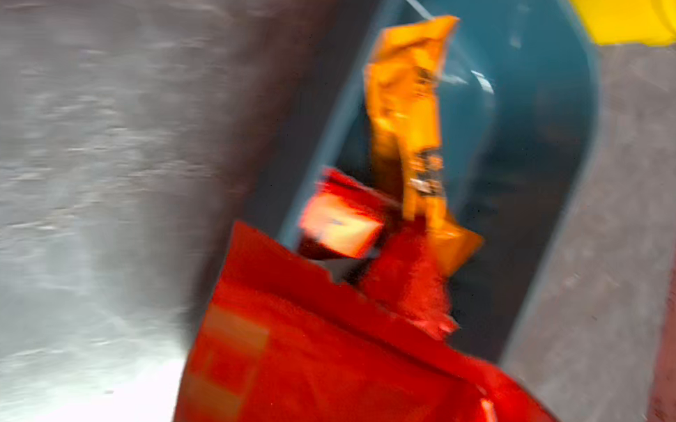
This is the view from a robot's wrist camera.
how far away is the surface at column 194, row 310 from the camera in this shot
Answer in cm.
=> 22.1
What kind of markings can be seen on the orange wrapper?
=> It has dark printed markings that are too blurred to read.
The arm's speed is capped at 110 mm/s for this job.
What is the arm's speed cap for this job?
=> 110 mm/s
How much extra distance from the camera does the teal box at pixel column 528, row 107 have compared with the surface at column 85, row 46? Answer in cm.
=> 12.2
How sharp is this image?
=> Blurry, with visible motion blur
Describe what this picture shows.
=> A blurry view looks down on a teal container holding orange and red wrapper-like items, with a large red piece of material in the foreground and a grey surface around it.
